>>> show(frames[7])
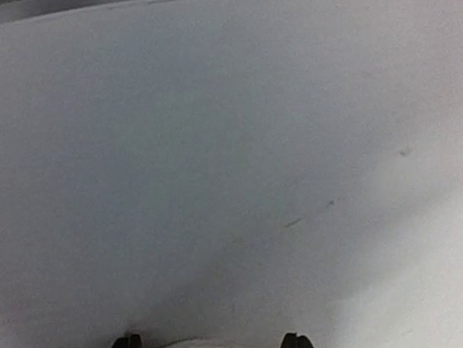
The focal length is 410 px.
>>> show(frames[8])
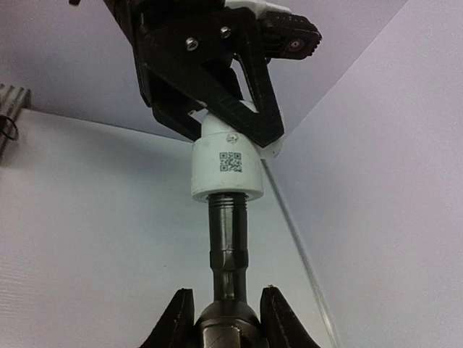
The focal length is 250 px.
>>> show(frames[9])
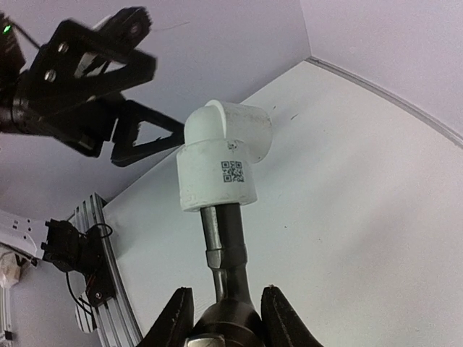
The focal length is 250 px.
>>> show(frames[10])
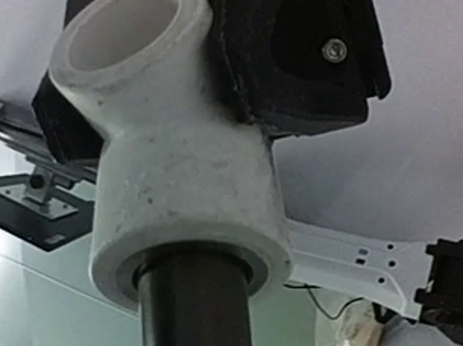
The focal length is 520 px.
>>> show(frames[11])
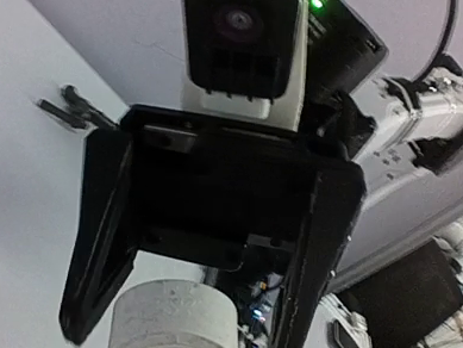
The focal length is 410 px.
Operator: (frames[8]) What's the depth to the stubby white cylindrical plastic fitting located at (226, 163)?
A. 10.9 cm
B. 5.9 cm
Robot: A. 10.9 cm
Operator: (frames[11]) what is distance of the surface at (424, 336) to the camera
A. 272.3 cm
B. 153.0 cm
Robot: B. 153.0 cm
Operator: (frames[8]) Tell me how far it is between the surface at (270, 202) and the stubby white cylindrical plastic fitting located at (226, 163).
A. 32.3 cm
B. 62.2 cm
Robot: B. 62.2 cm
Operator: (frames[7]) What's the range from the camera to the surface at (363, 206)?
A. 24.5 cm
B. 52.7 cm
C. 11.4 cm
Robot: C. 11.4 cm
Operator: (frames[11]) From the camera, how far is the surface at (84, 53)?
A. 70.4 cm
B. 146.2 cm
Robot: A. 70.4 cm
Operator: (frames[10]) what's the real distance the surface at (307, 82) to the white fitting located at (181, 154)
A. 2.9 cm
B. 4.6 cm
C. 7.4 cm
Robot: B. 4.6 cm
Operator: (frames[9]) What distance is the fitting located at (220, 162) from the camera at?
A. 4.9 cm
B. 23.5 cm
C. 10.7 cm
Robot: C. 10.7 cm
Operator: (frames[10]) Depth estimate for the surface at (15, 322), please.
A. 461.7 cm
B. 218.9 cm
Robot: B. 218.9 cm
